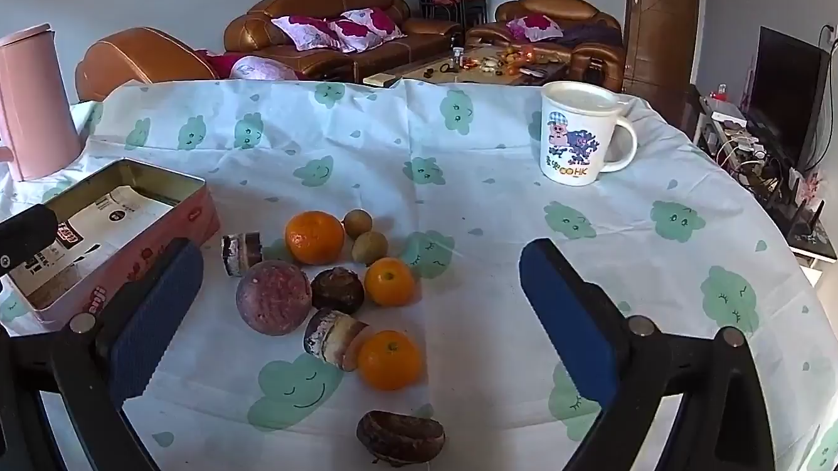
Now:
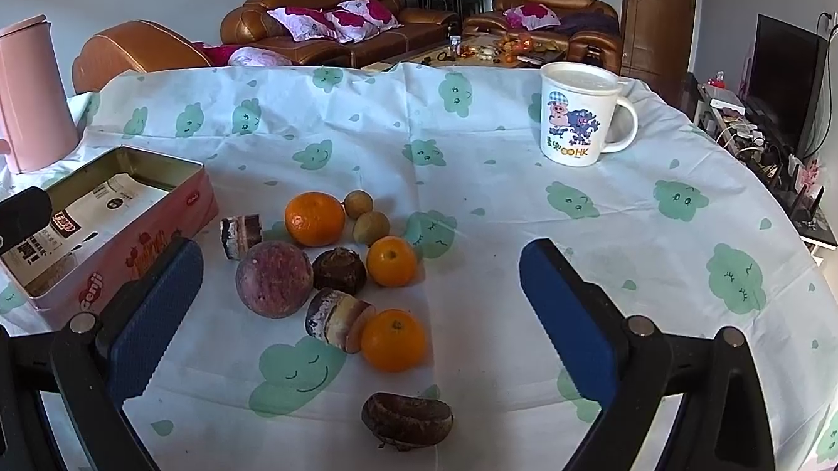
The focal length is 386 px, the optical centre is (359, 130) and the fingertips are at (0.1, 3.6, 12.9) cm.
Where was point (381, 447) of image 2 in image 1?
[375, 463]
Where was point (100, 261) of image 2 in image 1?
[102, 275]
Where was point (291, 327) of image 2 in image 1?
[290, 344]
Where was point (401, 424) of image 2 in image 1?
[395, 442]
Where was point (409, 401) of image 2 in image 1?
[403, 420]
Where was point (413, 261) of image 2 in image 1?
[411, 282]
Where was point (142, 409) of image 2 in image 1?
[143, 420]
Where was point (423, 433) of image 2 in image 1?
[416, 451]
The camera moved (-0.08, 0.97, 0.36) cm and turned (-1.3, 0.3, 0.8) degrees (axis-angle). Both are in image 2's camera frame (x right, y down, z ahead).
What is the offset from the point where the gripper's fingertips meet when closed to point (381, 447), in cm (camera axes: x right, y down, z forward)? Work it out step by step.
In image 1: (375, 463)
Lens distortion: too large to triangulate
Depth by eye ≈ 13.7 cm
Right of the camera ≈ 1.0 cm
Down from the camera ≈ 15.1 cm
From the fingertips = (right, down, depth) − fingertips = (1.0, 15.1, 13.7) − (0.1, 3.6, 12.9) = (0.9, 11.5, 0.8) cm
Would closing now pinch that exact spot? no
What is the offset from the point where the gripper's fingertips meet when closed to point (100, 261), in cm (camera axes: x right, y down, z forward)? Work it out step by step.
In image 1: (102, 275)
Lens distortion: too large to triangulate
Depth by eye ≈ 21.4 cm
Right of the camera ≈ -18.2 cm
Down from the camera ≈ 9.2 cm
From the fingertips = (right, down, depth) − fingertips = (-18.2, 9.2, 21.4) − (0.1, 3.6, 12.9) = (-18.3, 5.6, 8.5) cm
Would closing now pinch that exact spot? no
